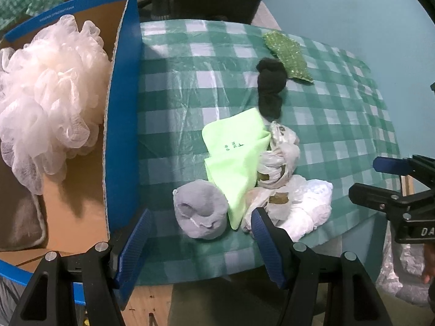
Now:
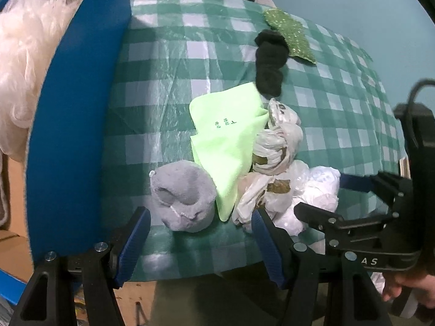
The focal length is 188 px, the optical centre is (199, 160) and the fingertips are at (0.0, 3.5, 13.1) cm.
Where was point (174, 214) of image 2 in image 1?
[193, 224]
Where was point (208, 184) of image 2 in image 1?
[222, 199]
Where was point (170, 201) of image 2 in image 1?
[190, 214]
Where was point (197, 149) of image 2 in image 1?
[210, 170]
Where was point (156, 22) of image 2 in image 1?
[167, 53]
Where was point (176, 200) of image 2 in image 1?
[195, 213]
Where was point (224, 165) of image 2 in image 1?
[234, 182]
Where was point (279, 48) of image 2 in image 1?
[278, 74]
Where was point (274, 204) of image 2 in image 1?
[275, 213]
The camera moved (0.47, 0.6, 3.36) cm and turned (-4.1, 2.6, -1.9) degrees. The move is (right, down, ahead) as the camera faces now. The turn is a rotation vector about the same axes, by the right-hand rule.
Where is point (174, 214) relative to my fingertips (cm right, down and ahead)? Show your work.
In image 1: (193, 224)
Lens distortion: small
Corrected for the turn = (193, 224) rotated by (4.1, -2.6, 1.9) degrees = (183, 209)
Shift in x = 183 − 174 = 9 px, too small to triangulate
Depth ≈ 13.8 cm
Right of the camera ≈ -1.9 cm
Down from the camera ≈ 4.1 cm
From the fingertips = (right, down, depth) − fingertips = (-1.9, 4.1, 13.8) − (0.0, 3.5, 13.1) = (-1.9, 0.6, 0.7) cm
Between the fingers? maybe
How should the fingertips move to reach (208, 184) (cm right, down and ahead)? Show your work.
In image 1: (222, 199)
Lens distortion: small
Corrected for the turn = (222, 199) rotated by (4.1, -2.6, 1.9) degrees = (212, 186)
Shift in x = 212 − 208 = 4 px, too small to triangulate
Depth ≈ 13.9 cm
Right of the camera = (x − centre x) × depth ÷ focal length = (208 − 199) × 13.9 ÷ 188 = 0.7 cm
Down from the camera = (y − centre y) × depth ÷ focal length = (184 − 160) × 13.9 ÷ 188 = 1.8 cm
From the fingertips = (right, down, depth) − fingertips = (0.7, 1.8, 13.9) − (0.0, 3.5, 13.1) = (0.7, -1.7, 0.8) cm
Between the fingers? maybe
